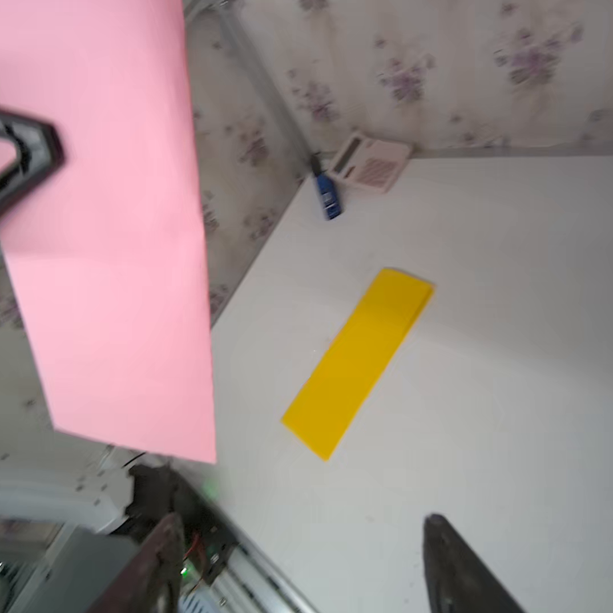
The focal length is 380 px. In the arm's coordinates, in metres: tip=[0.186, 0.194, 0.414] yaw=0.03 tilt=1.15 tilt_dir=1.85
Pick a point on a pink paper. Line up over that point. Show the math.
Pink paper: at (65, 50)
Going straight down, the gripper lands at: (502, 594)
Offset right in the picture ~ -0.060 m
Offset up in the picture ~ 0.154 m
Picture right, in the arm's axes = (cos(yaw), sin(yaw)) = (cos(0.03), sin(0.03)) = (1.000, 0.030)
Picture up, in the arm's axes = (-sin(yaw), cos(yaw)) = (-0.030, 1.000)
Move = offset right * picture right + offset up * picture up = -0.060 * (1.000, 0.030) + 0.154 * (-0.030, 1.000) = (-0.065, 0.152) m
Target = tip + move = (0.186, 0.194) + (-0.065, 0.152) = (0.121, 0.346) m
Distance to move = sqrt((-0.065)**2 + 0.152**2) = 0.165 m
Already lined up (within 0.02 m)? 0.165 >= 0.02, so no
